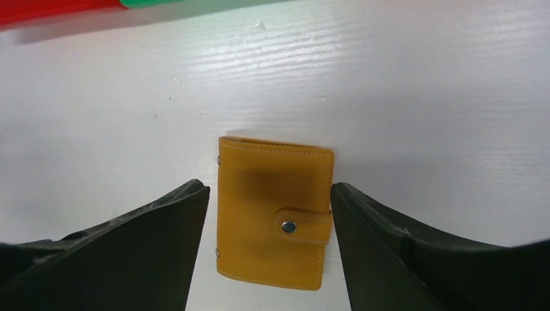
Question: Camera distance of the card holder located at 272,214?
Answer: approx. 19.2 cm

Question: Quick one: depth of point 172,275?
Answer: approx. 10.0 cm

Question: How far into the scene is point 404,262, counting from the camera?
Answer: approx. 6.9 cm

